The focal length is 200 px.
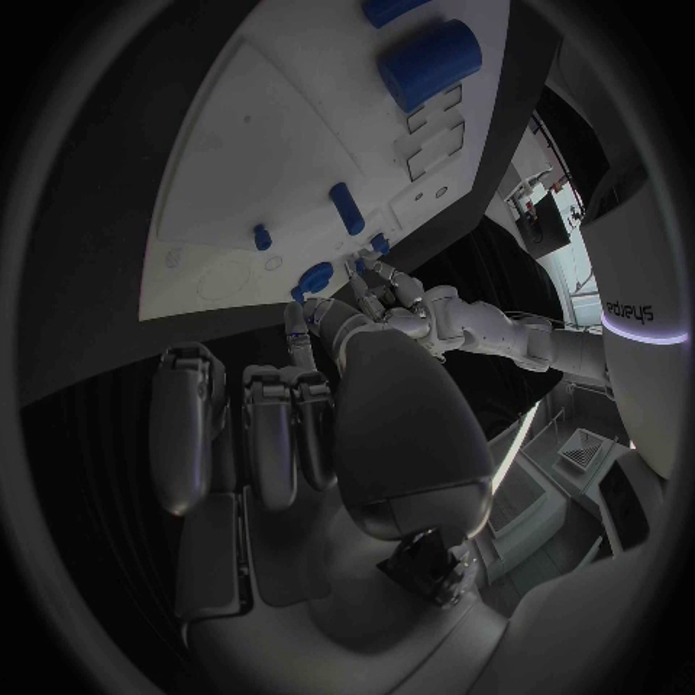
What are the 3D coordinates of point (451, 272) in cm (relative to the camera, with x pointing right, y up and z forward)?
(72.5, 39.4, 115.3)

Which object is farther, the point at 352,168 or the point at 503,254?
the point at 503,254

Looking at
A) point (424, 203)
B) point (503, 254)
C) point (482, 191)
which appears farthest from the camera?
point (503, 254)

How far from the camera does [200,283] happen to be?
0.165m

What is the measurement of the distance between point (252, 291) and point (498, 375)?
5.103ft

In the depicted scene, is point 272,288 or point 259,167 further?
point 272,288

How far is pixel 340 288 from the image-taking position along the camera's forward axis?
0.465m

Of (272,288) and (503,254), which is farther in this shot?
(503,254)

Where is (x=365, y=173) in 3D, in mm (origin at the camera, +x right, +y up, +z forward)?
(23, 137, 163)

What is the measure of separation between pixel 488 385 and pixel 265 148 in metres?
1.548

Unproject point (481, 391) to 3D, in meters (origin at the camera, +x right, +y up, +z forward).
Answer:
(0.974, -0.253, 1.153)

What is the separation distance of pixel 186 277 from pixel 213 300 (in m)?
0.061

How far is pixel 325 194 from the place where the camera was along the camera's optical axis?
15.1cm

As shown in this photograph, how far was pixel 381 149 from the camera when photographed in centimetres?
14.4

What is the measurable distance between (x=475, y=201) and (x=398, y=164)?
1.169 ft

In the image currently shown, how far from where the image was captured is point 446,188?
0.245 metres

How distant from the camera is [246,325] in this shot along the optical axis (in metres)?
0.326

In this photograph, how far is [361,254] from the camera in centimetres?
32.5

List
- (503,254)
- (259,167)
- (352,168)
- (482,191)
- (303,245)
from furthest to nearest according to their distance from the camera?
(503,254), (482,191), (303,245), (352,168), (259,167)

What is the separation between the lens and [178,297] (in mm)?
159

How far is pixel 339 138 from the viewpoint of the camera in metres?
0.116

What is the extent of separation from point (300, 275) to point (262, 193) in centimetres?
17.0

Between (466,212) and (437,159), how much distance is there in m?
0.361
